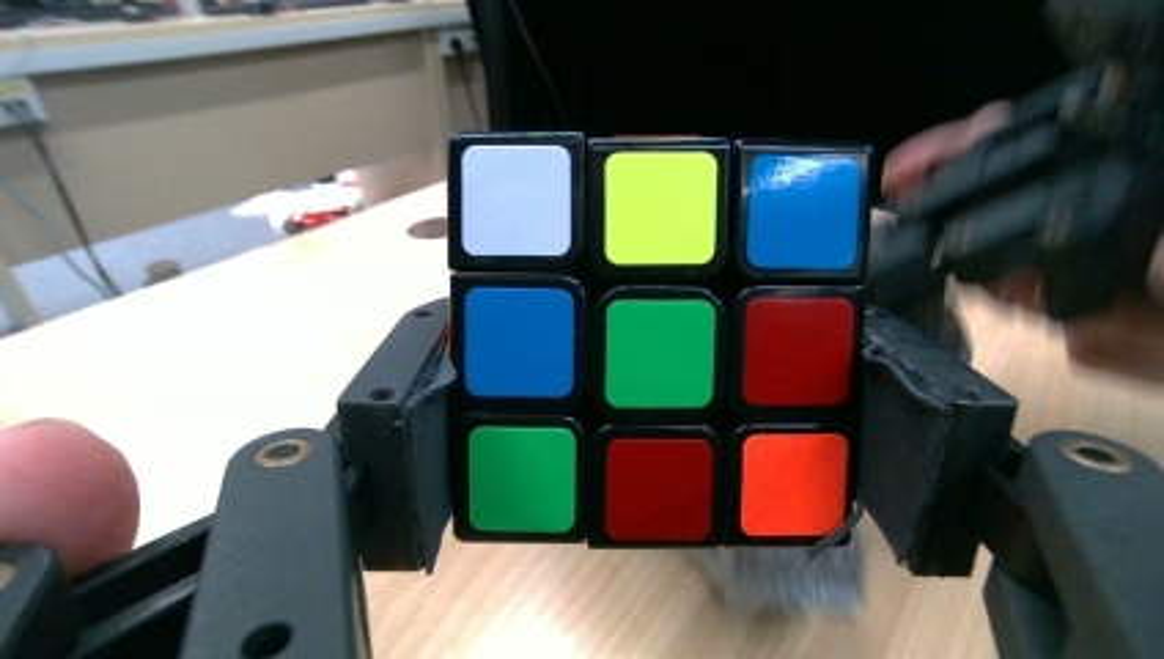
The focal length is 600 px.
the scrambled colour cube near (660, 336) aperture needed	60 mm
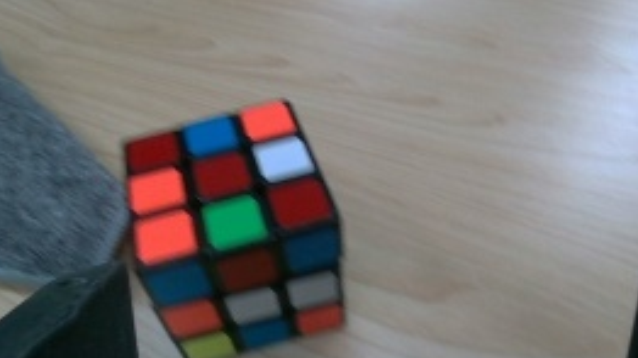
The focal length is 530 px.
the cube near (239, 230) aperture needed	54 mm
